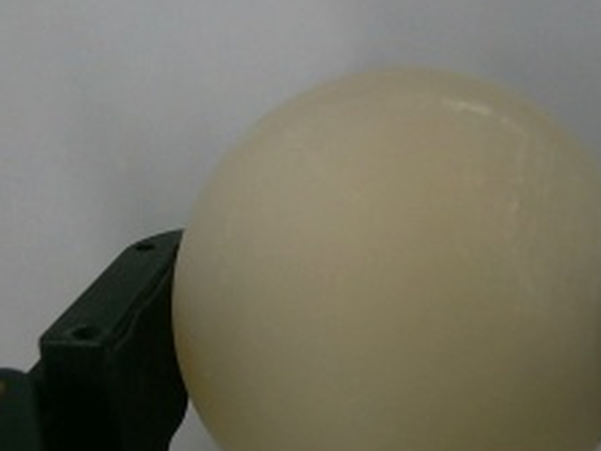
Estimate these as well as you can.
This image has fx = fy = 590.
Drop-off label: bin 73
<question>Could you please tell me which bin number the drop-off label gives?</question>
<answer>Bin 73</answer>
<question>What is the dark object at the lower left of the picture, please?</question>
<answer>Part of a black gripper</answer>
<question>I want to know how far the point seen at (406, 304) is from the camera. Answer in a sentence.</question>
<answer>Relative to the camera, the point seen at (406, 304) sits at a depth of 6.9 centimeters.</answer>
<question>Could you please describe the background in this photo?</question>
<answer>The background is a plain, pale grey surface.</answer>
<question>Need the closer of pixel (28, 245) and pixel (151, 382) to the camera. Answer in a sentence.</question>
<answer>Weighing pixel (28, 245) against pixel (151, 382) for camera distance, the nearer is pixel (151, 382).</answer>
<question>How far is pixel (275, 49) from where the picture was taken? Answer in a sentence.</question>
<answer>From the viewpoint of this photo, pixel (275, 49) is 11.1 centimeters away.</answer>
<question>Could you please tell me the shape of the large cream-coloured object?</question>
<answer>It looks round, like a ball.</answer>
